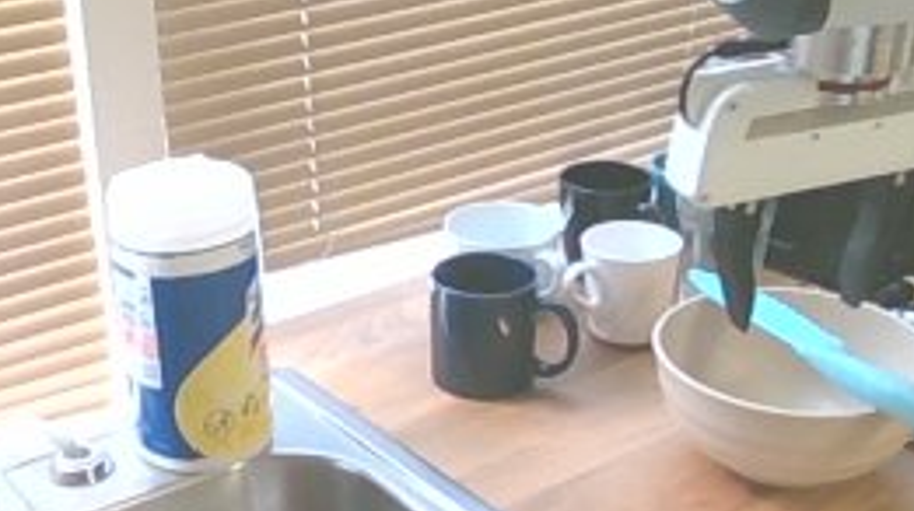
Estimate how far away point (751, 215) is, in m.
0.823
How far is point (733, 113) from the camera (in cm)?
77.8
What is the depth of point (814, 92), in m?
0.788
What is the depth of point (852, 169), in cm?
82.2
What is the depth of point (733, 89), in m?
0.772
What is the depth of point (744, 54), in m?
0.779
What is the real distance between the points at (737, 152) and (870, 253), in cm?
14.4
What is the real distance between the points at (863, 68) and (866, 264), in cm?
16.0
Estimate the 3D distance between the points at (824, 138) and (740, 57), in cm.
7.6
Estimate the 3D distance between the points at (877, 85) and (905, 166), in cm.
7.7
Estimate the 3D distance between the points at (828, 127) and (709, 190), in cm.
8.0
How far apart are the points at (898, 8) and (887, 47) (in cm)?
11.0
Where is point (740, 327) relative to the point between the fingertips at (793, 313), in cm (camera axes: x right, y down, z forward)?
-4.1, 0.8, -2.3
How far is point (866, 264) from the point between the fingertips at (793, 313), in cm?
5.3
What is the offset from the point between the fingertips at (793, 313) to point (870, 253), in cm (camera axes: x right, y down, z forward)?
4.1, -3.8, -1.7
